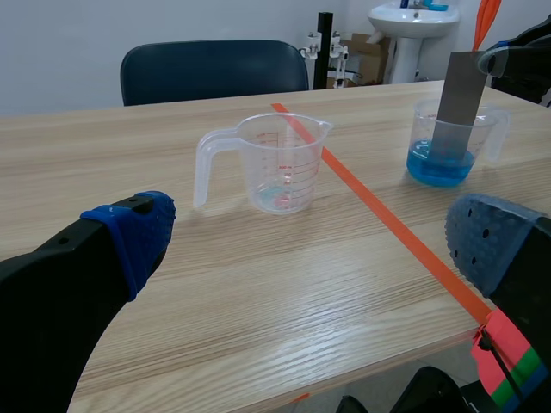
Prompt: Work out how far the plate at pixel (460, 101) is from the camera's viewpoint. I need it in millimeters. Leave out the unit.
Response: 378

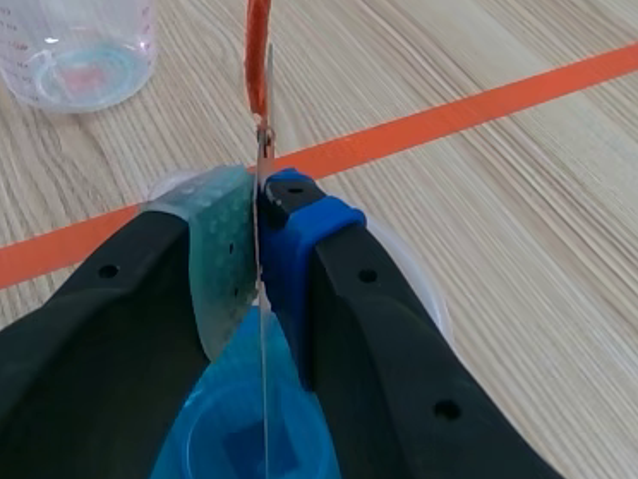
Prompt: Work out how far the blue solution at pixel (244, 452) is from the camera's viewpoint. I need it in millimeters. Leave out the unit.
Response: 225

